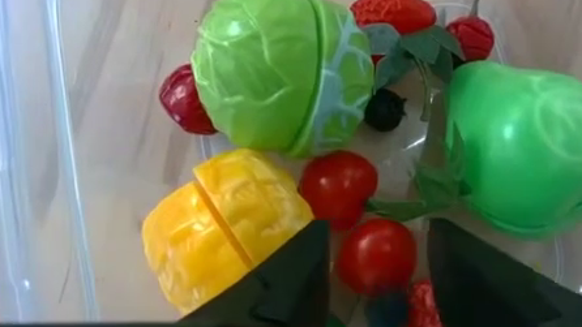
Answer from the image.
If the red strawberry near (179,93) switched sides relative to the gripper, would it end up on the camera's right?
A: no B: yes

B

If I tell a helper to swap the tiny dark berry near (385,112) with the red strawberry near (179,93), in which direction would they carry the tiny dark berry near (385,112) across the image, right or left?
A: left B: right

A

